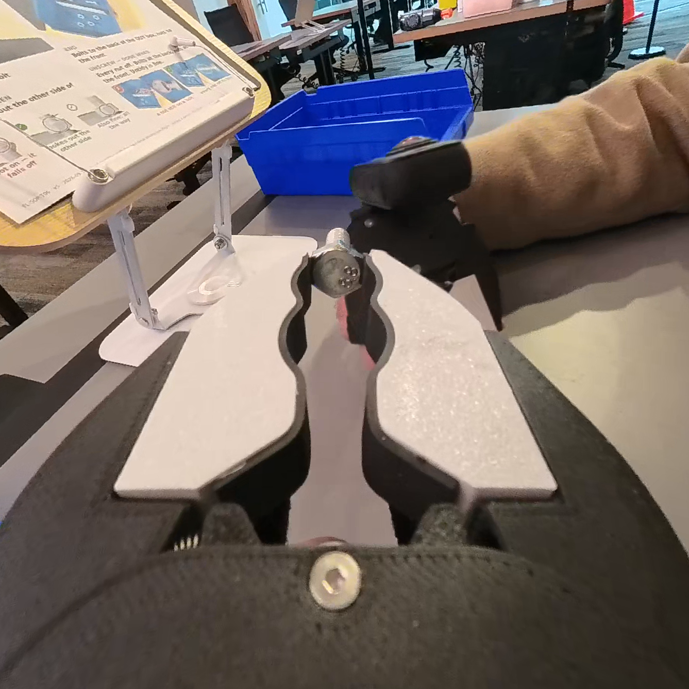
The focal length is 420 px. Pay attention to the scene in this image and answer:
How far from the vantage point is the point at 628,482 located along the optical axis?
6.8cm

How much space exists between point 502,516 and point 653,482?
0.749 ft

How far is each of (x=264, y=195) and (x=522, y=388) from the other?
24.40 inches

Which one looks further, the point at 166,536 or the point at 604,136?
the point at 604,136

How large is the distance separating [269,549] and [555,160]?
1.224 feet

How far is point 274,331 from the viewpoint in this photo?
0.093 meters

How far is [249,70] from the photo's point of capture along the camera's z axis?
417 millimetres

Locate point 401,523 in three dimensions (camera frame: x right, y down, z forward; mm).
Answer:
(32, 97, 247)

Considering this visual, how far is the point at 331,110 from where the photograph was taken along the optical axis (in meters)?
0.671

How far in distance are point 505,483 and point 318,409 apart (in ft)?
0.833

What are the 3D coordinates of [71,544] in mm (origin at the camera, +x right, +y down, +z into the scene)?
(-37, 26, 59)

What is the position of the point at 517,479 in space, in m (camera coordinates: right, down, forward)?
(0.026, 0.020, 0.067)

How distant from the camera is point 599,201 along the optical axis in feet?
1.128

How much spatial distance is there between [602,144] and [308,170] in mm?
356

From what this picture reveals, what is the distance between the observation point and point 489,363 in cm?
8.7

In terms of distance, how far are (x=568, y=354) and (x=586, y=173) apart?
0.154 metres

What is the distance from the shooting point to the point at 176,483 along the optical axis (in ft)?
0.217

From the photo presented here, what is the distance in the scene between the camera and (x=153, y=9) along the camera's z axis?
373mm

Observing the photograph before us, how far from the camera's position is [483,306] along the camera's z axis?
0.264 metres
